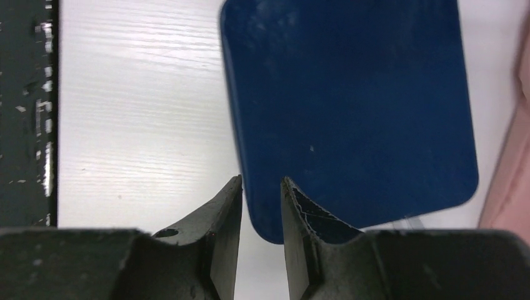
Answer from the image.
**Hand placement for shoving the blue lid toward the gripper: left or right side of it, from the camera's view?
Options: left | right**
right

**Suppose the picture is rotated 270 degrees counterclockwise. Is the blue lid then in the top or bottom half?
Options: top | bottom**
bottom

